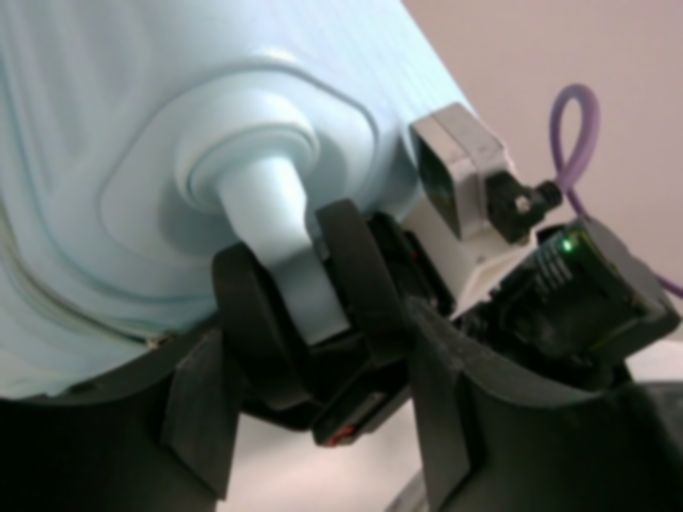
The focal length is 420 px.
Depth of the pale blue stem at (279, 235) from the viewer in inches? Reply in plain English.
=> Measured from the camera, the pale blue stem at (279, 235) is 5.0 inches away.
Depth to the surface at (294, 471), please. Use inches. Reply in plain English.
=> From where the picture was taken, the surface at (294, 471) is about 13.8 inches away.
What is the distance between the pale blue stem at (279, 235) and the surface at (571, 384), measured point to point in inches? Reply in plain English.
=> The straight-line distance between the pale blue stem at (279, 235) and the surface at (571, 384) is 7.7 inches.
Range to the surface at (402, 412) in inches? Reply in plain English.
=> From the viewpoint of this photo, the surface at (402, 412) is 19.2 inches away.
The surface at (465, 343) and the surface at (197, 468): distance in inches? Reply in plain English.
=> The direct distance between the surface at (465, 343) and the surface at (197, 468) works out to 2.6 inches.
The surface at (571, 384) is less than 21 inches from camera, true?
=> Yes.
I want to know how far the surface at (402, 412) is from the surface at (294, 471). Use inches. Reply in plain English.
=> The distance separating the surface at (402, 412) and the surface at (294, 471) is roughly 6.9 inches.
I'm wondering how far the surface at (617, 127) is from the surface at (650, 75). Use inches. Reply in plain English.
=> Going straight from the surface at (650, 75) to the surface at (617, 127) covers 2.9 inches.
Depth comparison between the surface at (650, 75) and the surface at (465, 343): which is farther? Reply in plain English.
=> Between the surface at (650, 75) and the surface at (465, 343), the greater distance from the camera belongs to the surface at (650, 75).
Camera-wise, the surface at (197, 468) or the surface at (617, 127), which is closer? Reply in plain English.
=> Comparing how far the surface at (197, 468) and the surface at (617, 127) are from the camera, the nearer is the surface at (197, 468).
